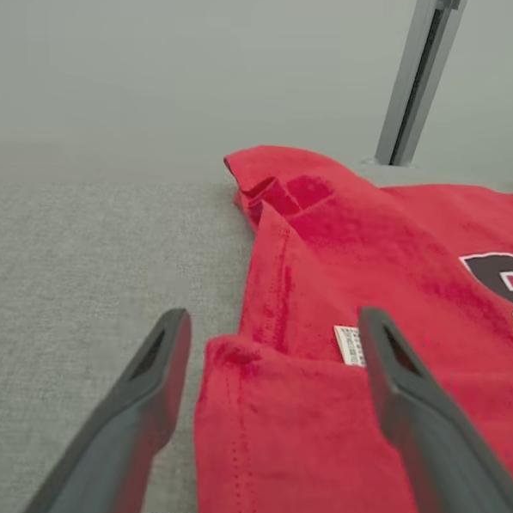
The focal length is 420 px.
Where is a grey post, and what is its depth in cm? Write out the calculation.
Position in the image: (424, 58)
Endpoints: (403, 54), (443, 67)
Apparent size = √((443 - 403)² + (67 - 54)²) = 42 px
Real size ≈ 6.6 cm
Distance from the camera = focal length · real size / apparent size = 420 · 6.6 / 42 = 66.0 cm
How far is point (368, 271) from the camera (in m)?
0.232
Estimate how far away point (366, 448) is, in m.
0.150
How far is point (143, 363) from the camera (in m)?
0.088
